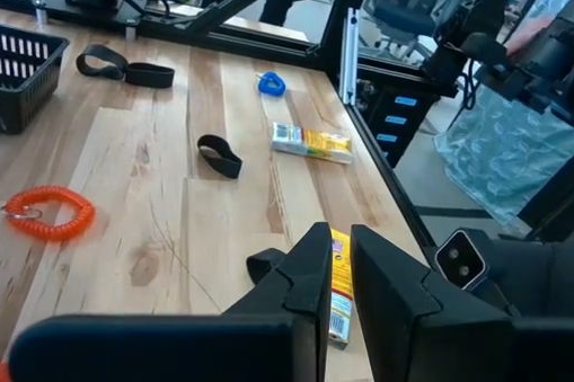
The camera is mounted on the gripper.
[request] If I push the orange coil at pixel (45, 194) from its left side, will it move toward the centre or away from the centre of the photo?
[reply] toward the centre
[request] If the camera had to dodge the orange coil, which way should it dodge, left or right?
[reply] right
